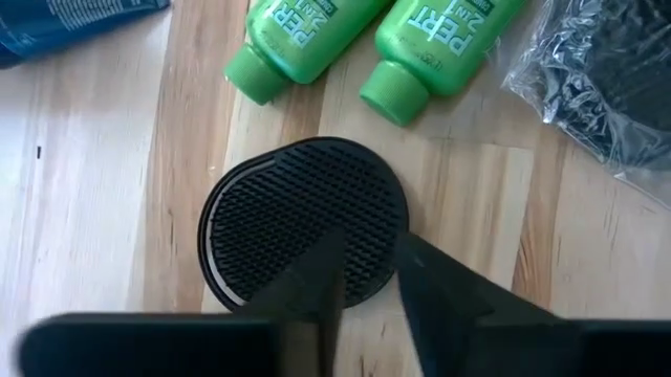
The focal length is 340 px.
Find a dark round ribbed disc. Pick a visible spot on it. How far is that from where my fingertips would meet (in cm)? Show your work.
Where the fingertips would meet: pixel (369, 251), depth: about 11.0 cm
Dark round ribbed disc: pixel (304, 222), depth: about 15.0 cm
Forward = object depth - fingertip depth = 15.0 - 11.0 = 4.0 cm
Right of the fingertips: about -2.5 cm
Down from the fingertips: about -0.5 cm
Straight-line distance = sqrt(forward^2 + right^2 + down^2) = sqrt(4.0^2 + (-2.5)^2 + (-0.5)^2) = 4.7 cm
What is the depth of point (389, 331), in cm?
14.5
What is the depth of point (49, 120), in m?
0.19
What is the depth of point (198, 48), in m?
0.17
